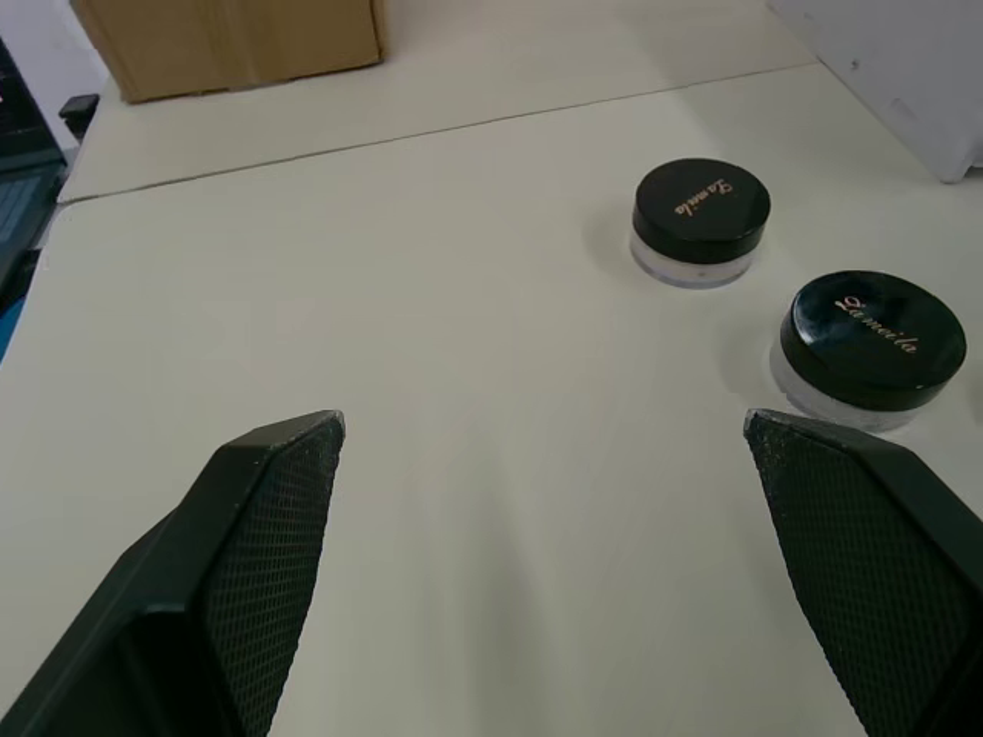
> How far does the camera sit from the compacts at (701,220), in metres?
0.229 metres from the camera.
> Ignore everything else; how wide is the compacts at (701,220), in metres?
My estimate is 0.050 metres.
